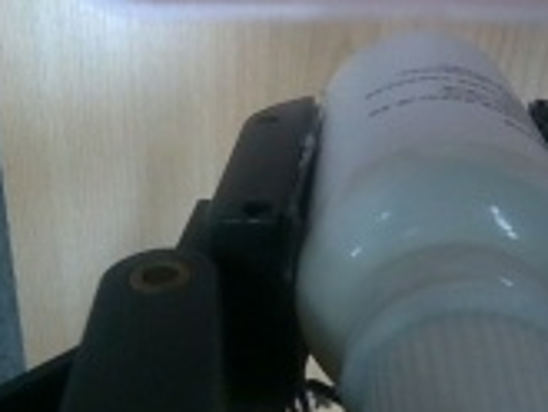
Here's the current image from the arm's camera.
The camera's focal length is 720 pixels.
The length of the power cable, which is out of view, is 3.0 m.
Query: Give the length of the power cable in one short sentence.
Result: The power cable is 3.0 m long.
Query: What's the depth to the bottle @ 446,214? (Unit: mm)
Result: approx. 70 mm
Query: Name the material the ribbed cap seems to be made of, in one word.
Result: Plastic
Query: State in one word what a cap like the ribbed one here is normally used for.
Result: Sealing
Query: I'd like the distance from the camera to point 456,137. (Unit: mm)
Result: approx. 75 mm
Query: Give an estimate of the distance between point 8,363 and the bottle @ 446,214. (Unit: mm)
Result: approx. 1125 mm
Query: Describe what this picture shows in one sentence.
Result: A white bottle with a ribbed cap and dark printed text lies beside a black gripper finger above a light wood-grain surface.
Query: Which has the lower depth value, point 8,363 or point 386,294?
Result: point 386,294
